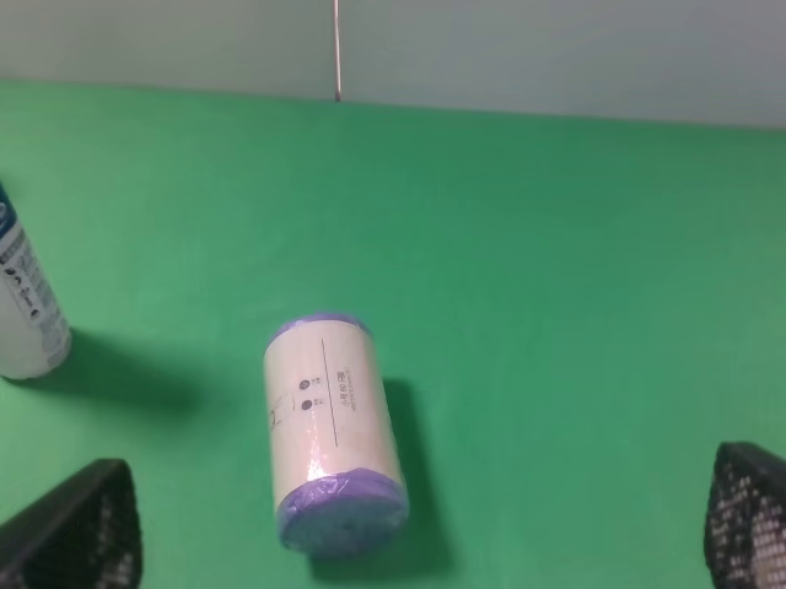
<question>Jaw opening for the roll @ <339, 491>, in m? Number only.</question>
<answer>0.060</answer>
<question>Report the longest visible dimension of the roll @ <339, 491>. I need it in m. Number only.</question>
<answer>0.125</answer>
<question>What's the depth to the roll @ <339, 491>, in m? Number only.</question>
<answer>0.331</answer>
